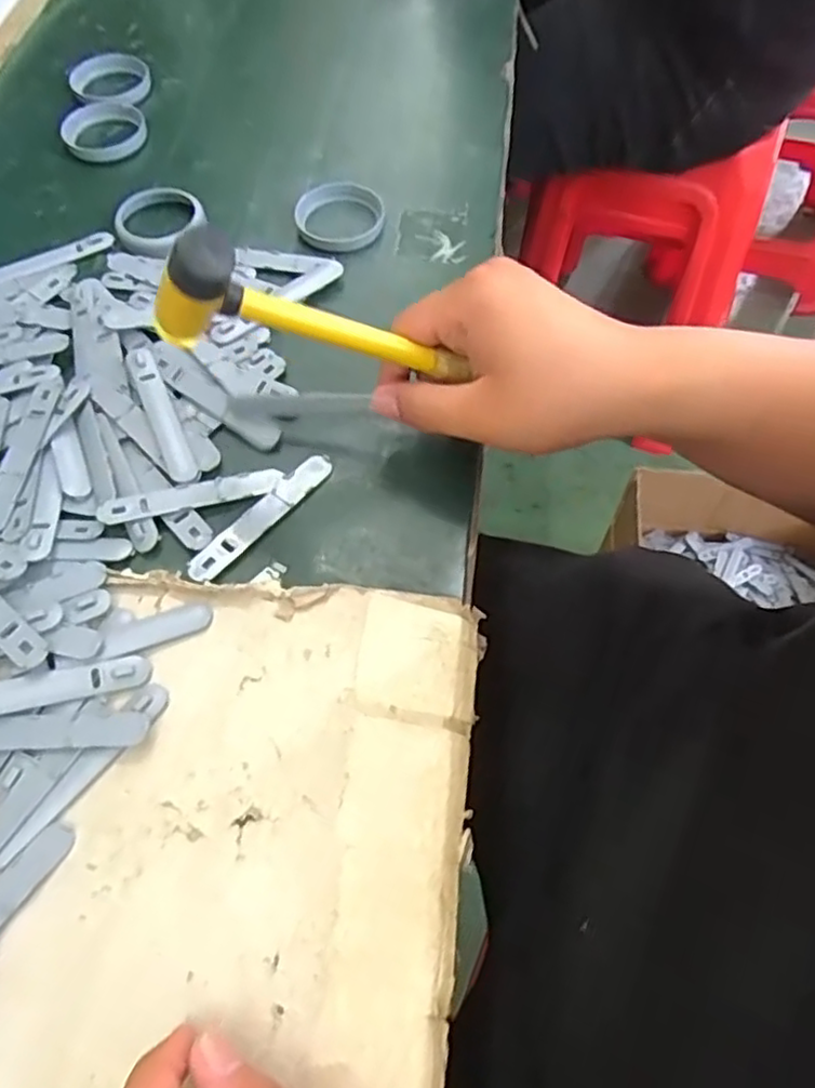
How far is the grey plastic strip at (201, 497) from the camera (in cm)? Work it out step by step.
Opposite edges: (95, 516), (281, 479)
Real span ~ 9.9 cm
Apparent span = sqrt((281 - 95)**2 + (516 - 479)**2) = 190 px
Focal length ~ 710 px
Distance from the camera = focal length * real span / apparent span = 710 * 9.9 / 190 = 37.0 cm
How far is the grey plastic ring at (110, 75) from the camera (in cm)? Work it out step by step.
Opposite edges: (68, 76), (151, 80)
Real span ~ 6.6 cm
Apparent span = sqrt((151 - 68)**2 + (80 - 76)**2) = 83 px
Distance from the camera = focal length * real span / apparent span = 710 * 6.6 / 83 = 56.5 cm
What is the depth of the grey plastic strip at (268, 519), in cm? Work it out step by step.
Opposite edges: (191, 579), (327, 458)
Real span ~ 9.4 cm
Apparent span = sqrt((327 - 191)**2 + (579 - 458)**2) = 182 px
Distance from the camera = focal length * real span / apparent span = 710 * 9.4 / 182 = 36.7 cm
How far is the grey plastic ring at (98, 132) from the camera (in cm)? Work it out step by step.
Opposite edges: (59, 132), (147, 132)
Real span ~ 6.5 cm
Apparent span = 147 - 59 = 88 px
Distance from the camera = focal length * real span / apparent span = 710 * 6.5 / 88 = 52.4 cm
